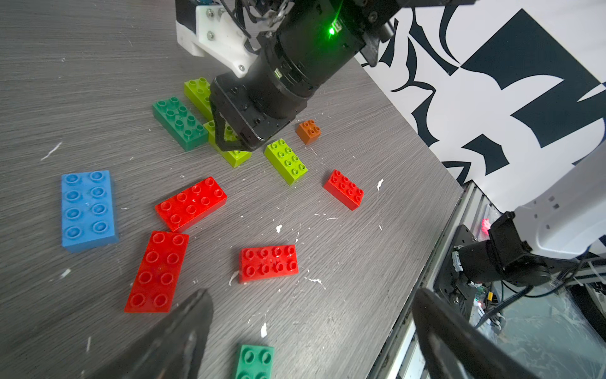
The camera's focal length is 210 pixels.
Measured from the gripper's fingertips, the farther of the blue brick seen at (87,200) and the dark green oblong plastic brick seen at (255,359) is the blue brick.
Increasing the gripper's distance from the lime brick seen at (281,155) requires a lateral move to the right.
Distance to the camera of the dark green oblong plastic brick seen at (255,359), compared with the lime brick seen at (281,155): closer.
The vertical direction in the picture that takes the dark green oblong plastic brick seen at (255,359) to the lime brick seen at (281,155) is up.
